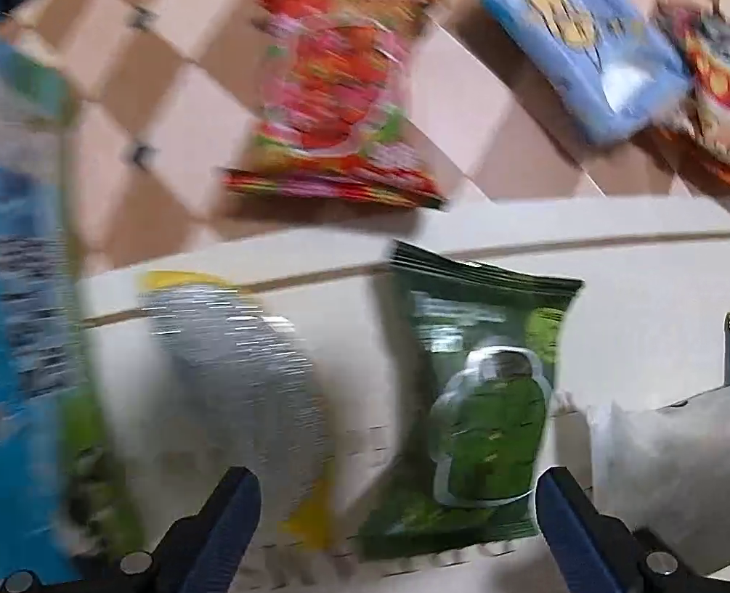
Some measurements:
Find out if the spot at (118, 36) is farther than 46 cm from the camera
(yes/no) no
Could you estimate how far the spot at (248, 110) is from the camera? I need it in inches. Depth: 7.4 in.
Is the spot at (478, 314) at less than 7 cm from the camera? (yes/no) no
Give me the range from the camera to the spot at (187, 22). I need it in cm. About 18.6 cm from the camera.
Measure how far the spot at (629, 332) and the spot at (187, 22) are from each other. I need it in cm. approx 27.3 cm
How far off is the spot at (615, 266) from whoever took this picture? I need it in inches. Depth: 7.5 in.
